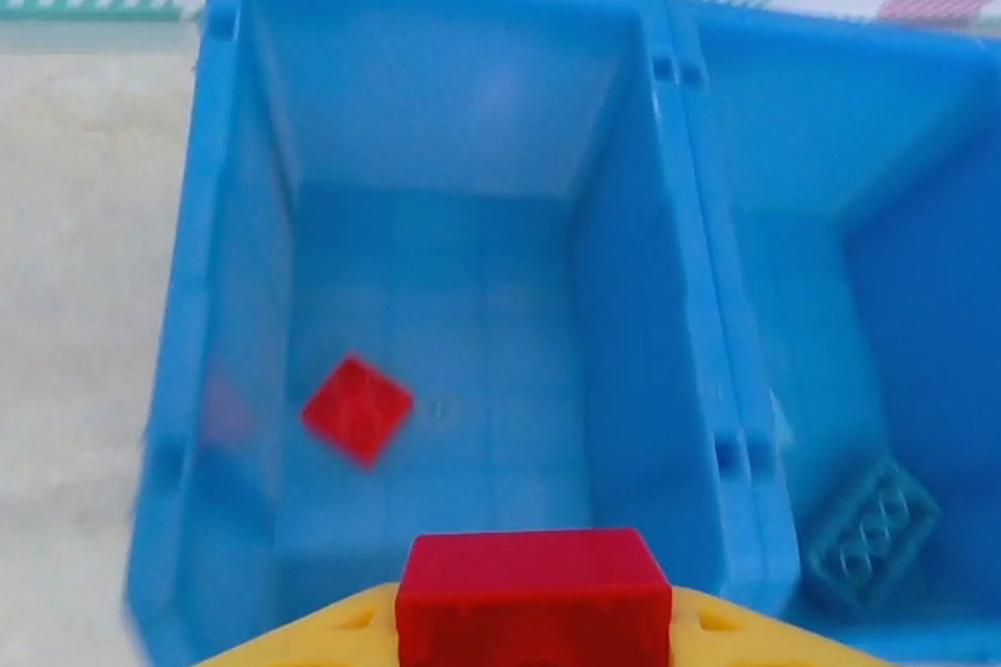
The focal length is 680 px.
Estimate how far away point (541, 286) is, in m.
0.31
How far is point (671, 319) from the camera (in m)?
0.21
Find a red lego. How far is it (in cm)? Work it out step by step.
Pixel: (534, 631)
Edges: (398, 655), (667, 655)
Apparent size = 667 - 398 = 269 px
Actual size: about 2.8 cm
Distance from the camera = focal length * actual size / apparent size = 680 * 2.8 / 269 = 7.1 cm
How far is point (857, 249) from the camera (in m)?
0.35
